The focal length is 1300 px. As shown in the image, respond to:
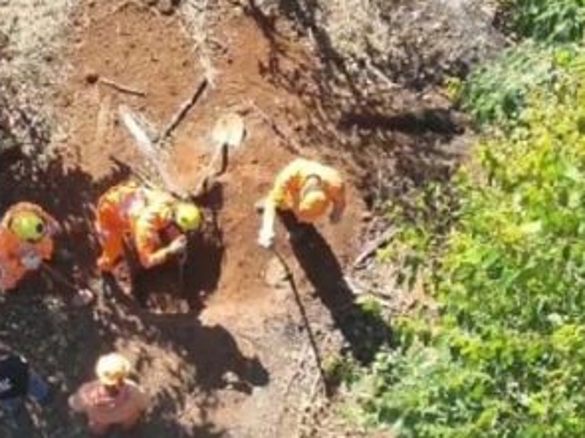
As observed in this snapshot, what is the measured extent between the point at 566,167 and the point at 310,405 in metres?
4.52

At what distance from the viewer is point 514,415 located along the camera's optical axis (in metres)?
6.43

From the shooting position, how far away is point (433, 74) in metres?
11.2

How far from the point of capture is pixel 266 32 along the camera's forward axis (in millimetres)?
11263

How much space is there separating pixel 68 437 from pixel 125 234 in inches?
63.7

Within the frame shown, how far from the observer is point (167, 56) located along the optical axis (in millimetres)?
11105

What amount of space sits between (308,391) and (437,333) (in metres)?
3.60

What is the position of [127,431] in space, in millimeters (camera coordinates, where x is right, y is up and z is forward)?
(-1260, -1620, 9805)

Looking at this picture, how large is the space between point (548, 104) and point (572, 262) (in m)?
0.90

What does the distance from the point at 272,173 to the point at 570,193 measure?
4.97m

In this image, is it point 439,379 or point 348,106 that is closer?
point 439,379

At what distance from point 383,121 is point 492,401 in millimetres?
4948

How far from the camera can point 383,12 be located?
37.5 ft

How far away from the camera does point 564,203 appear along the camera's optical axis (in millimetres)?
6063

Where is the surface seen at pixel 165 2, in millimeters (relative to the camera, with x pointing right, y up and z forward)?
(-1112, 1877, 11307)

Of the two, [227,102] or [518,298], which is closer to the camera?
[518,298]

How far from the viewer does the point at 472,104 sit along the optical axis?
27.9 feet

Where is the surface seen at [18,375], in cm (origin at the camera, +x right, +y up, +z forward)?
(-205, -117, 957)

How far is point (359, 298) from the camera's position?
10.3 meters

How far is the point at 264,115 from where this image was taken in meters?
11.0

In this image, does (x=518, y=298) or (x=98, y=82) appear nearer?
(x=518, y=298)
